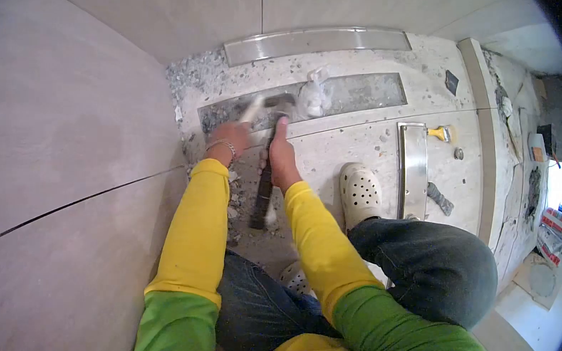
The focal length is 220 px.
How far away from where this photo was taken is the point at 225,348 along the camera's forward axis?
247 millimetres

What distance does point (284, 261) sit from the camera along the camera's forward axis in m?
0.601

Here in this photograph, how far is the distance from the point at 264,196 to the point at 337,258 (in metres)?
0.217

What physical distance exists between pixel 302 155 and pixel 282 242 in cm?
24.3

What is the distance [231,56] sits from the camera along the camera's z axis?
0.510 metres

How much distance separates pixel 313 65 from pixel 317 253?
471mm

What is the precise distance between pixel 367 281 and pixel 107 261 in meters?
0.349

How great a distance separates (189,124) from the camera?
0.533 metres

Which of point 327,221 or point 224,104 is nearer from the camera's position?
point 327,221

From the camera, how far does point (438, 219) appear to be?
0.640 metres

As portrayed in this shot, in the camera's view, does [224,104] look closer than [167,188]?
No

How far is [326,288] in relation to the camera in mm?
308

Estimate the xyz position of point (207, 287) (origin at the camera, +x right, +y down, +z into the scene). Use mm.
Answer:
(-98, 151, 259)

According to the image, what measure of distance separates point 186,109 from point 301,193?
37.5 cm

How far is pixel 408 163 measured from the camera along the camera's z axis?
1.838 feet

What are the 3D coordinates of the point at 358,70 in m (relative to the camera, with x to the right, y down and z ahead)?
(0.226, -0.302, 0.555)

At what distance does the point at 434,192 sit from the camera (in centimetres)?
59.7

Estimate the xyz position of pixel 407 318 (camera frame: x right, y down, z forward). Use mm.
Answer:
(153, 159, 185)

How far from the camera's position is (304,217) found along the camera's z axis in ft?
1.249

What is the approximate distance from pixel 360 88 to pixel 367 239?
1.418ft
